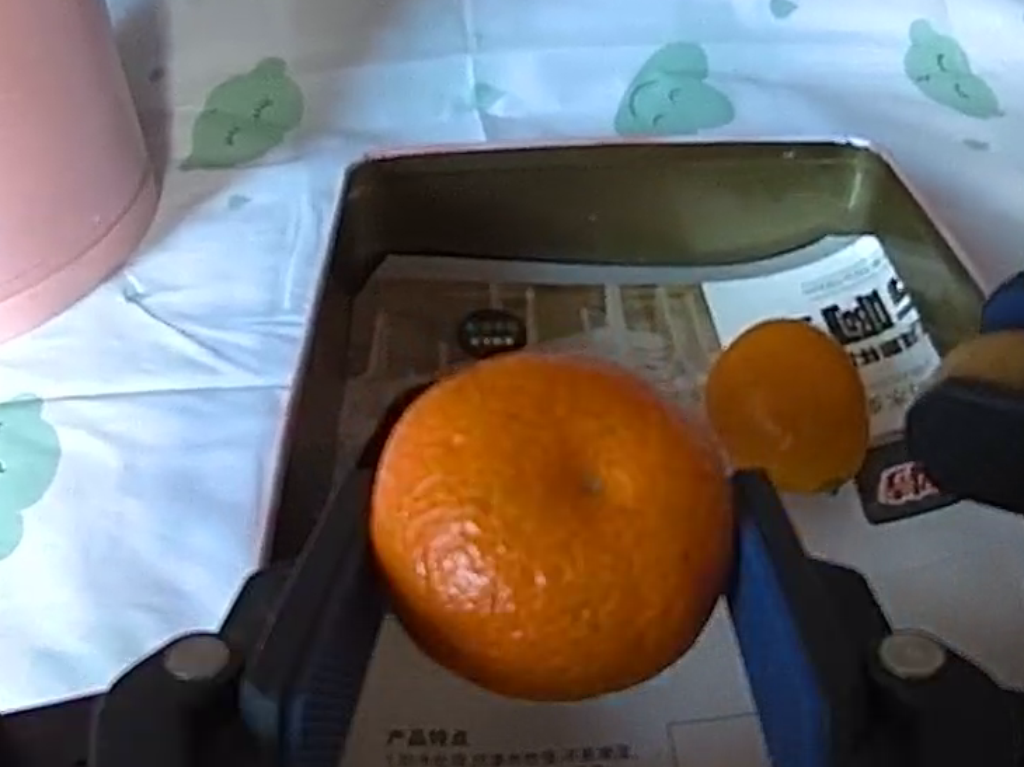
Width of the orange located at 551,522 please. 4.4 cm
